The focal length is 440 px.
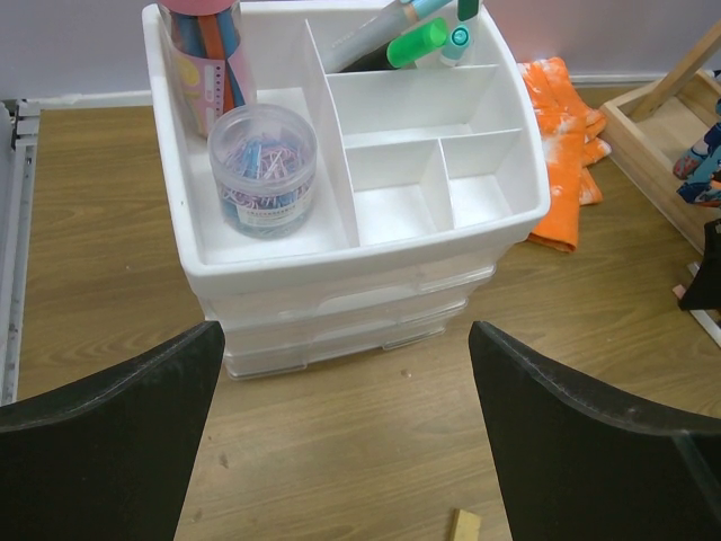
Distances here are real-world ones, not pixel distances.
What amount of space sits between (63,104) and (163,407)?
0.61m

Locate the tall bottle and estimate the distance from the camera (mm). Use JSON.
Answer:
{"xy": [208, 63], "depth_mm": 245}

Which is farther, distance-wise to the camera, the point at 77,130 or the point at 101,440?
the point at 77,130

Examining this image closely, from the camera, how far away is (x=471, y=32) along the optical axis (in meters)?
0.32

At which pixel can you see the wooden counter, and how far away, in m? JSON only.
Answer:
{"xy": [90, 227], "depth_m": 0.478}

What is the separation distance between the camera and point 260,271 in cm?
24.5

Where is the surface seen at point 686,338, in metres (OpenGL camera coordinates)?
(0.400, -0.078, -0.540)

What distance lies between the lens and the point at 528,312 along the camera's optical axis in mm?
520

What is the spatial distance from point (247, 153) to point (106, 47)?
0.42m

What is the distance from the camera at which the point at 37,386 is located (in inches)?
15.85

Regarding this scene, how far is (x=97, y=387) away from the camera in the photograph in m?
0.09

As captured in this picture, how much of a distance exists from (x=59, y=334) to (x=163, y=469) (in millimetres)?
403

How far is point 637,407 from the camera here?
7.7 centimetres

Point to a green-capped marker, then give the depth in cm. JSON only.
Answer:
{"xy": [416, 42], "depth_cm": 26.5}

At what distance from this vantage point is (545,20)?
0.63 m

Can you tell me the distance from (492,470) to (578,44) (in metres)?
0.64

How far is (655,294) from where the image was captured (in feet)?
1.84

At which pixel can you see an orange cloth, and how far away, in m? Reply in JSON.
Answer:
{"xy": [558, 125], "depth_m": 0.589}

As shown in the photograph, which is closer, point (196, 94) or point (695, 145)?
point (196, 94)

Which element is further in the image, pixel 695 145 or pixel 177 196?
pixel 695 145

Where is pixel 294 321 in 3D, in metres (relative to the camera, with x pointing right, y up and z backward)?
(-0.051, -0.034, -0.328)
